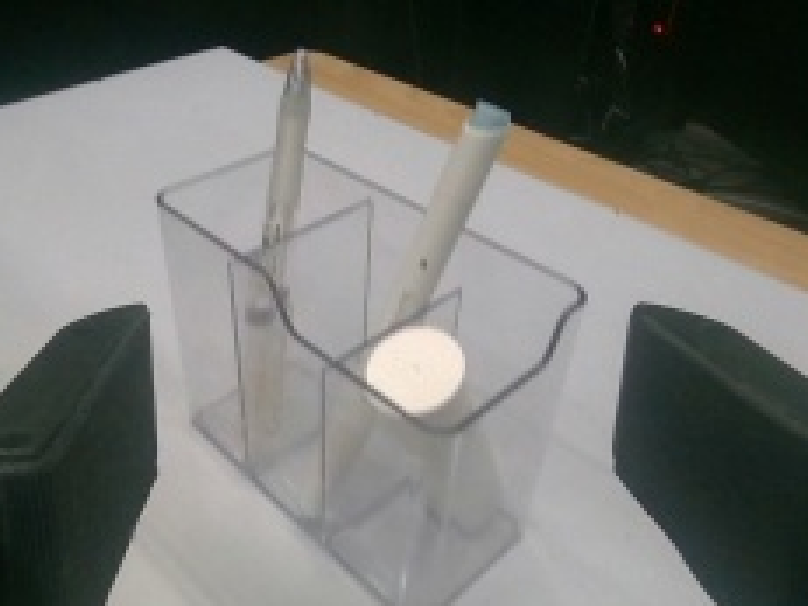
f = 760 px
Input: will need to grip the round white cap, how wide is it
Use mm.
Output: 24
Input: Camera distance of the round white cap? Use mm.
Output: 202
